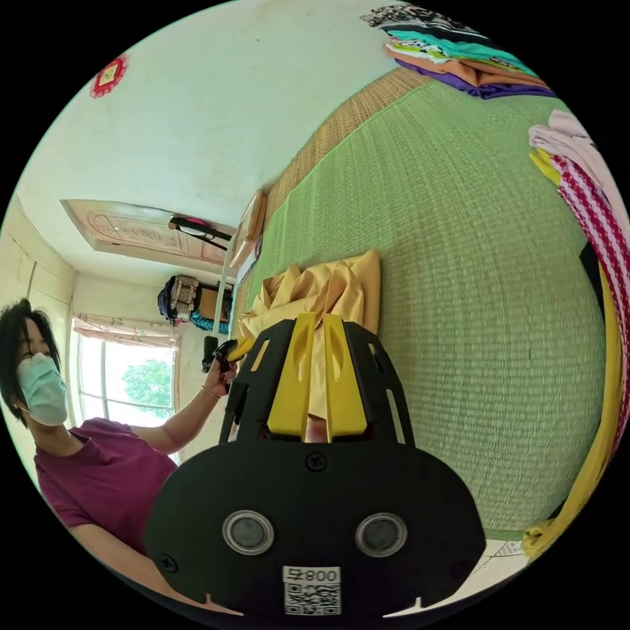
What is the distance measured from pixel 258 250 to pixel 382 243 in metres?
0.712

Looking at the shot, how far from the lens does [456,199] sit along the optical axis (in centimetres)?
17.0

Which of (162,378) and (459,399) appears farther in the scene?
(162,378)

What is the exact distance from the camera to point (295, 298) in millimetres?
425

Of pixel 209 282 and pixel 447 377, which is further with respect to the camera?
pixel 209 282

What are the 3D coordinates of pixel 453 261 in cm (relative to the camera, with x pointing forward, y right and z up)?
(17.9, 16.2, 7.3)

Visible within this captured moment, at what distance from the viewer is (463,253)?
167 mm

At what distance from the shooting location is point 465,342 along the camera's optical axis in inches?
6.28

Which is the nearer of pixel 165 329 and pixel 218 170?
pixel 218 170

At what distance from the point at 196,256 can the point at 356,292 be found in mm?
2306

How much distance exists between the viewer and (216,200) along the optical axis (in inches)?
37.51

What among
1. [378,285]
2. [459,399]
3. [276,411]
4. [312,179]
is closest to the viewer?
[276,411]

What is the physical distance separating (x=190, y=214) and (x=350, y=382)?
1.614 meters

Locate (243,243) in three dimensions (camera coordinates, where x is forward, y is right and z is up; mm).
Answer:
(843, -383, 401)

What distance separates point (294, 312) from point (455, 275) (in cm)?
32.2

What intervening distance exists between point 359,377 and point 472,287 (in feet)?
0.601

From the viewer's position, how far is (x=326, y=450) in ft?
0.158

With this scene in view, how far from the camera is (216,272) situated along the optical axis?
213.4cm

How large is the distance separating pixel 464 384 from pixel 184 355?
11.906 ft

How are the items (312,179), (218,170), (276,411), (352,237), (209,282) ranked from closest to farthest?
(276,411), (352,237), (312,179), (218,170), (209,282)

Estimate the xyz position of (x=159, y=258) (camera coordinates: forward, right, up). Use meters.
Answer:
(1.675, -1.937, 0.770)

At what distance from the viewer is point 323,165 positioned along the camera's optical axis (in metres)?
0.450

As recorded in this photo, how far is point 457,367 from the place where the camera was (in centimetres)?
16.2
